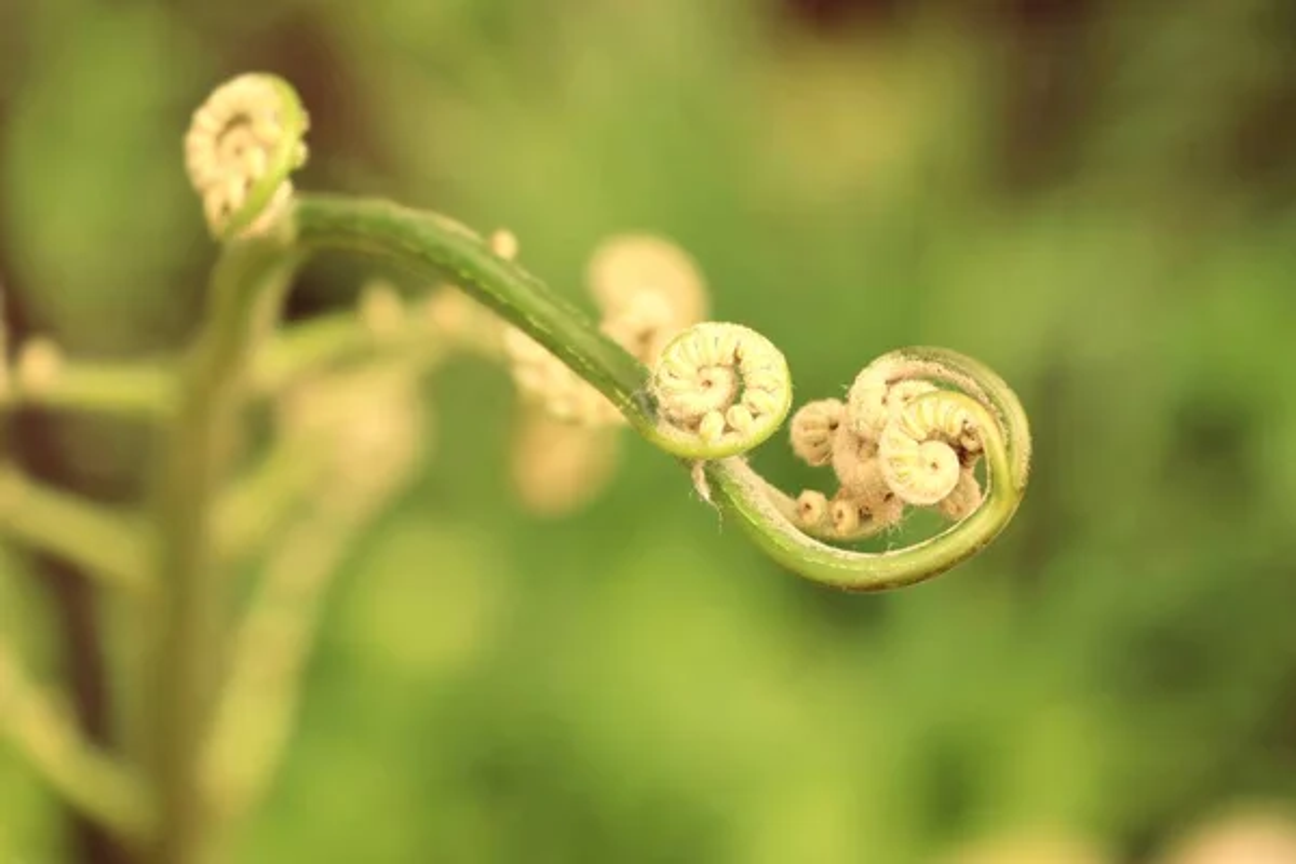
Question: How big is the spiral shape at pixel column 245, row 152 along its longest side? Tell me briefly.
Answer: 1.3 cm, roughly.

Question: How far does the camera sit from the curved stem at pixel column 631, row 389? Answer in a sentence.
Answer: It's 19.7 cm away.

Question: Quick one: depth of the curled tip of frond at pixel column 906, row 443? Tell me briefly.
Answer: Maybe 19.2 cm.

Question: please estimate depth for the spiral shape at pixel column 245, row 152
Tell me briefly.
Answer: Maybe 21.0 cm.

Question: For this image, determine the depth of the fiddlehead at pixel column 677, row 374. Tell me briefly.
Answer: Depth: 19.3 cm.

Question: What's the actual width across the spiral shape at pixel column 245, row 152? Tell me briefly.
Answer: 0.9 cm wide.

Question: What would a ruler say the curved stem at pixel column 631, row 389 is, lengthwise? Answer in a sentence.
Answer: I'd say 5.5 cm.

